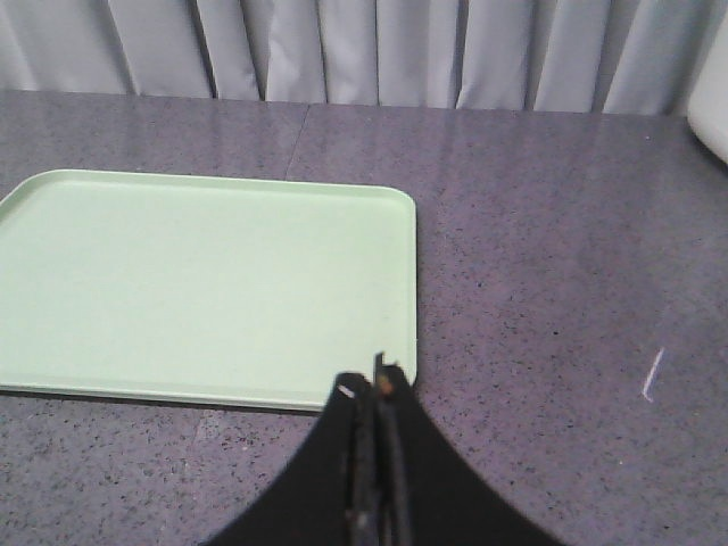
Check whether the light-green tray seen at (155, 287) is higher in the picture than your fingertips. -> Yes.
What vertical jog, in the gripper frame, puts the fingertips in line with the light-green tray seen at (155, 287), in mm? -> Go 101mm down.
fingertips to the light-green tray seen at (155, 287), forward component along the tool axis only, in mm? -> 301mm in the pointing direction.
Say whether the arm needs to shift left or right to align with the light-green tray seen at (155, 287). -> Pretty sure it's left.
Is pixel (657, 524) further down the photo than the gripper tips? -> Yes.
